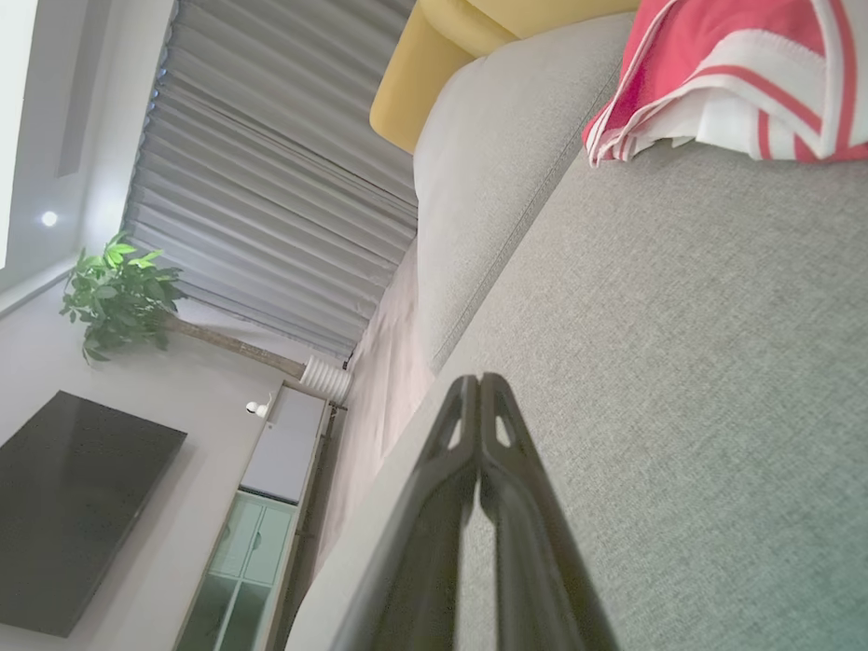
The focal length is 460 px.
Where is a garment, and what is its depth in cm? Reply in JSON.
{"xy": [771, 64], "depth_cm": 14.6}
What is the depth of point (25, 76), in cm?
243.4
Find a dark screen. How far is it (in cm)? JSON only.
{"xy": [35, 512], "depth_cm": 202.5}
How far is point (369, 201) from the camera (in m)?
3.623
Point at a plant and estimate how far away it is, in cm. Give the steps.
Position in the image: (121, 296)
Edges: (102, 361), (137, 249)
Span in pixels = sqrt((137 - 102)**2 + (361 - 249)**2) = 117 px
Actual span ~ 80.0 cm
Distance = focal length * actual span / span in pixels = 460 * 80.0 / 117 = 314.5 cm
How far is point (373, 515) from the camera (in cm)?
45.5
